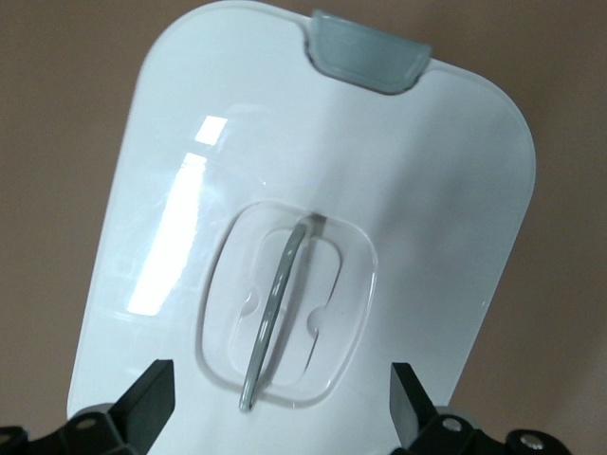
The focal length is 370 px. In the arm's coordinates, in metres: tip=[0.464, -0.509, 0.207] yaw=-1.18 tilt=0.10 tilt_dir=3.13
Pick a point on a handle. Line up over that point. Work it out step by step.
Handle: at (283, 272)
Spot straight below the gripper: (295, 305)
Error right in the picture ≈ -0.006 m
Error up in the picture ≈ 0.024 m
Picture right, in the arm's axes = (cos(yaw), sin(yaw)) = (cos(-1.18), sin(-1.18)) = (0.381, -0.925)
Picture up, in the arm's axes = (-sin(yaw), cos(yaw)) = (0.925, 0.381)
Move = error right × picture right + error up × picture up = -0.006 × (0.381, -0.925) + 0.024 × (0.925, 0.381) = (0.020, 0.015) m
Goal = tip + move = (0.464, -0.509) + (0.020, 0.015) = (0.484, -0.494) m
Length of the move = √(0.020² + 0.015²) = 0.025 m
Already lined up (within 0.02 m)? 0.025 ≥ 0.02, so no
